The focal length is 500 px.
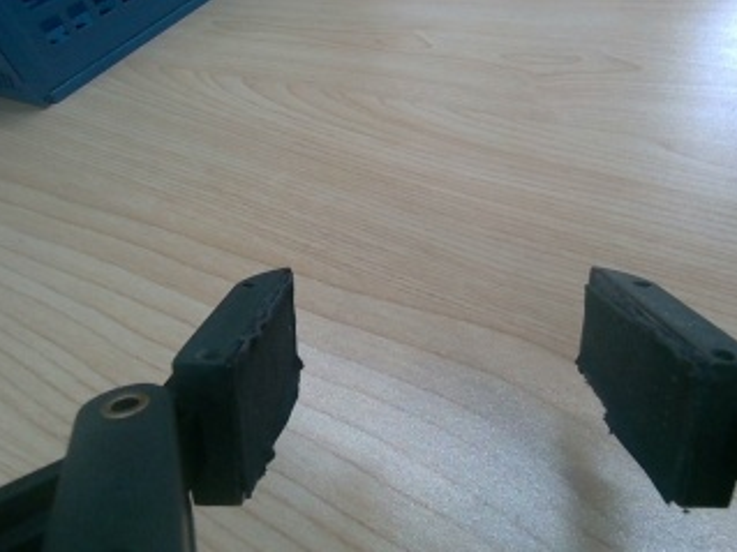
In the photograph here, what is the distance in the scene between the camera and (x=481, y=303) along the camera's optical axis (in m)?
0.148

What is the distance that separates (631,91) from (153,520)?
0.222 meters

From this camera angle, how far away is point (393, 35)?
0.883ft

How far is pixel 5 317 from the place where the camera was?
0.602 ft

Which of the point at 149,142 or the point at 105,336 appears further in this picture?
the point at 149,142

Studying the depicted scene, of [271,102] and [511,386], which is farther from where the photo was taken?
[271,102]

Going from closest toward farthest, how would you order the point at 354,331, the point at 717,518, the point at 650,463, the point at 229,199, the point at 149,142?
the point at 650,463 → the point at 717,518 → the point at 354,331 → the point at 229,199 → the point at 149,142

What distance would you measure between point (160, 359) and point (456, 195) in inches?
4.41

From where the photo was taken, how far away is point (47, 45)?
10.88 inches

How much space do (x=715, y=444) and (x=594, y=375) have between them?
26 millimetres

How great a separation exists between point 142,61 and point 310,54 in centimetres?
11.0

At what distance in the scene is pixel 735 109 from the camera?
0.181m

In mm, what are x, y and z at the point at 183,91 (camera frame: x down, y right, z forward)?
(-98, -98, 270)

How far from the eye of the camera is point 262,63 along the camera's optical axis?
275 mm

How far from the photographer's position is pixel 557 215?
0.538 feet

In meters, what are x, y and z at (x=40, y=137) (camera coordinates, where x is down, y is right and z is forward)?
(-0.071, -0.169, 0.266)

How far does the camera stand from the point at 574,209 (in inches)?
6.48

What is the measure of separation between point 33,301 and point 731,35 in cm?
30.4

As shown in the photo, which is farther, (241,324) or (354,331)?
(354,331)

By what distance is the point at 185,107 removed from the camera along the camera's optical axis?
10.19 inches

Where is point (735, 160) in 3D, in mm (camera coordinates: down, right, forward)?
(-40, 126, 164)

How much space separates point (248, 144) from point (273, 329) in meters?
0.163

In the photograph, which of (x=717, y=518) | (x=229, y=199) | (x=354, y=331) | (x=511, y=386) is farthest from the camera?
(x=229, y=199)
